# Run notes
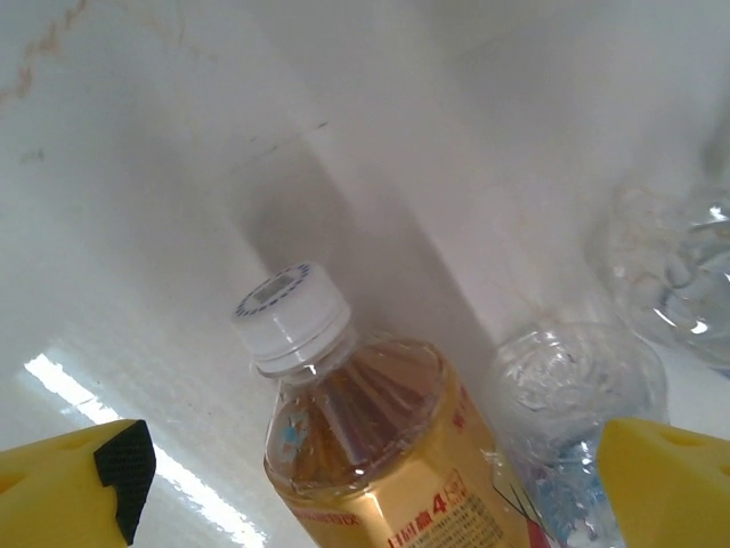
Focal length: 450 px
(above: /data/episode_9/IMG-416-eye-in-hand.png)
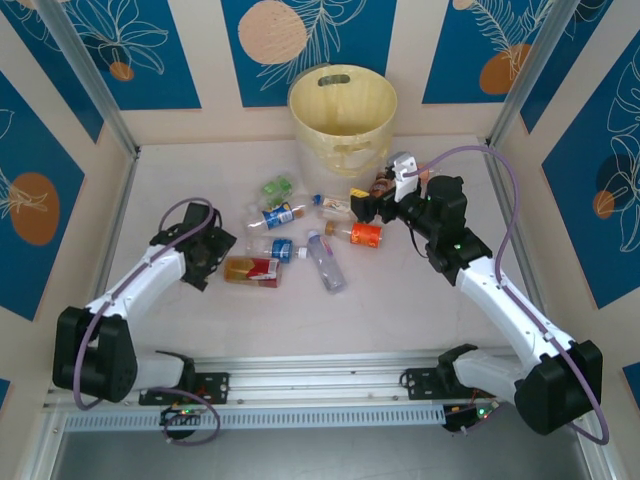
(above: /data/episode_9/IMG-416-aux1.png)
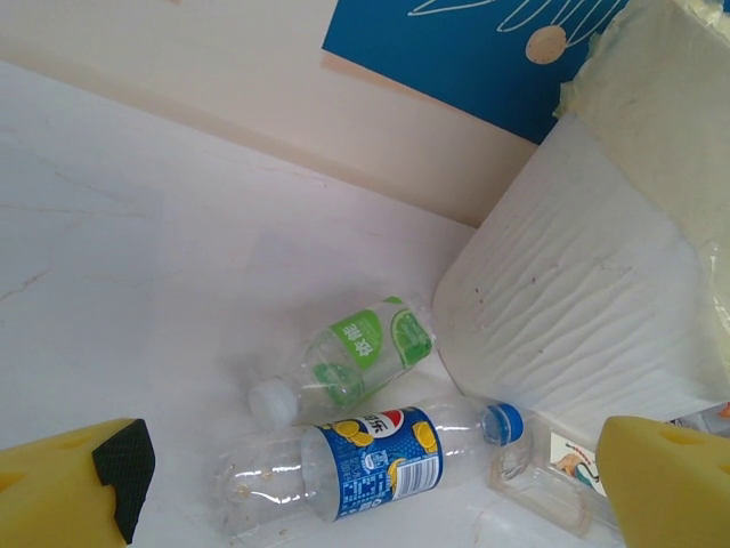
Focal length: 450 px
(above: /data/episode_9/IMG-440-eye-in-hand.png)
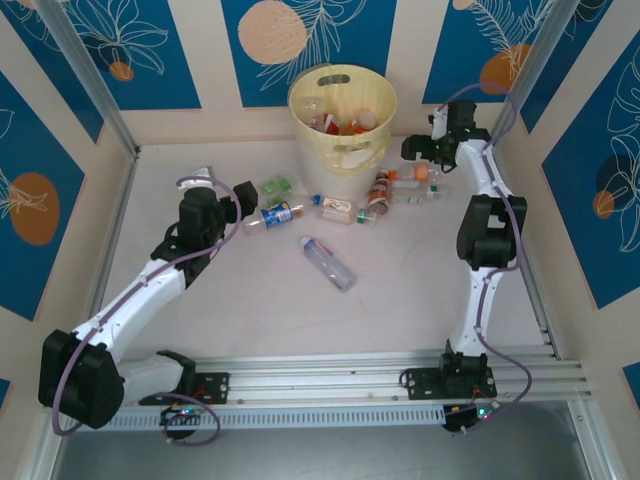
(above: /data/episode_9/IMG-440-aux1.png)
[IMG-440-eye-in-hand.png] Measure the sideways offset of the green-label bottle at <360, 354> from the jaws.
Left by 0.7 cm
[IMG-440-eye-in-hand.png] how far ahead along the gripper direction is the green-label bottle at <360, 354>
18.9 cm
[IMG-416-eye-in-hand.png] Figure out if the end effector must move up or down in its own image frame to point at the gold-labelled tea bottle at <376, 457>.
Down
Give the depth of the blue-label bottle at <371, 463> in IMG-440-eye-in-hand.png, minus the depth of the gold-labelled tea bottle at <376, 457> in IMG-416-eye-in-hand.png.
15.3 cm
